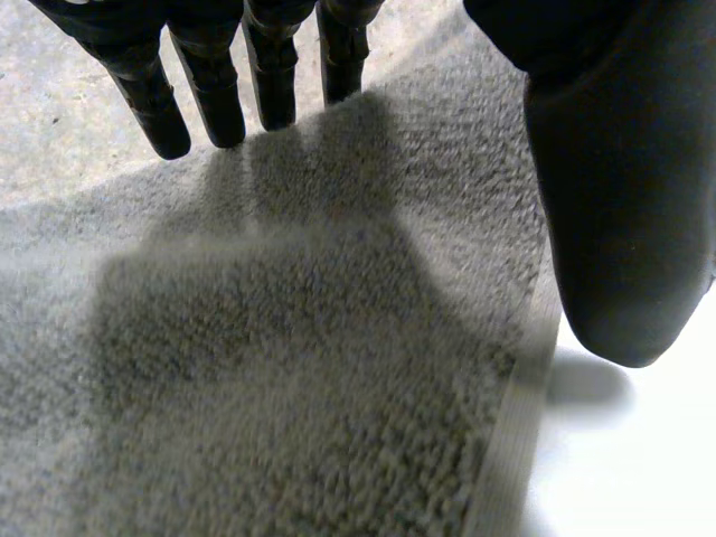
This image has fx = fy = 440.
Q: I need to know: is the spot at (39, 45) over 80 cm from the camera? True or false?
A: false
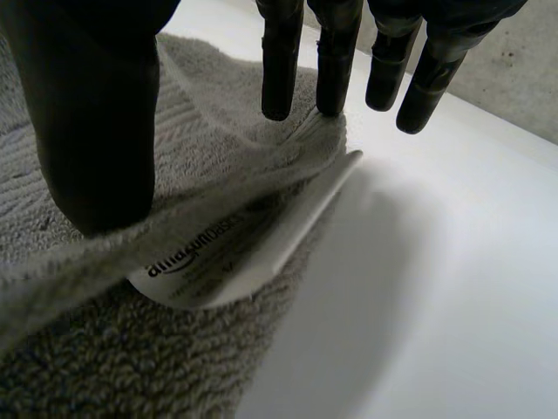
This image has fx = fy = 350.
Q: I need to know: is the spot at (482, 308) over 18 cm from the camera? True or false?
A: true
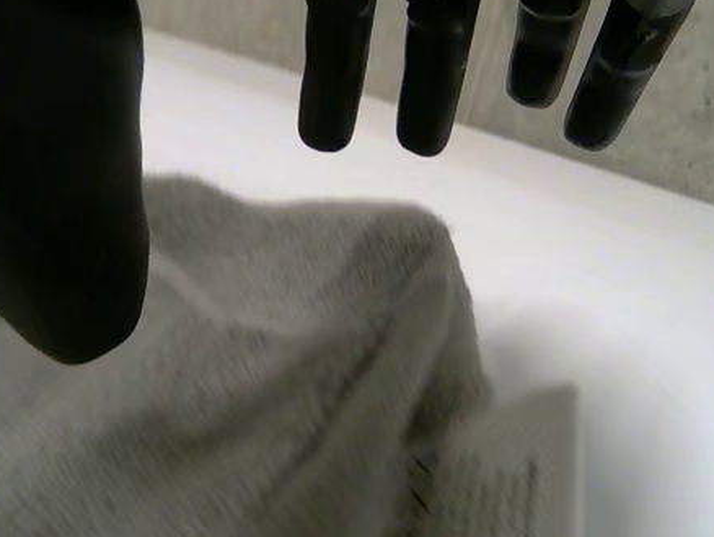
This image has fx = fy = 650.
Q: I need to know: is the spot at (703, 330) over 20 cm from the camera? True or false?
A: true
